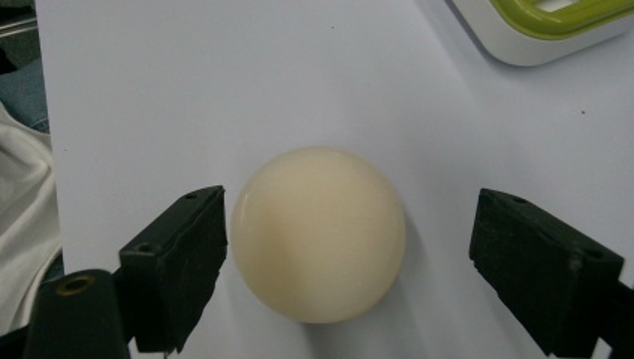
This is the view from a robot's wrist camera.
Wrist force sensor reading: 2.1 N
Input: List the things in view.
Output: Round cream object, green and white item, gripper fingers, white surface, fabric
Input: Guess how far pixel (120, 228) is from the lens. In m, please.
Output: Estimated at 0.152 meters.
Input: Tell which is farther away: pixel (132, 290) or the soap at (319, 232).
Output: Probably the soap at (319, 232).
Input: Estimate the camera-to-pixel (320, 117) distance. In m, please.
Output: Approximately 0.168 meters.
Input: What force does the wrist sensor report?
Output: 2.1 N
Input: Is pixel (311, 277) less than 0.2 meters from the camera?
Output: yes
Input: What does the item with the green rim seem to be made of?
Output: It seems to be made of plastic.
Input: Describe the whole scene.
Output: A smooth, round, cream-colored object sits on a white surface between two dark gripper fingers. Part of a green and white item shows at the top right. Some fabric is visible past the edge of the surface on the left.
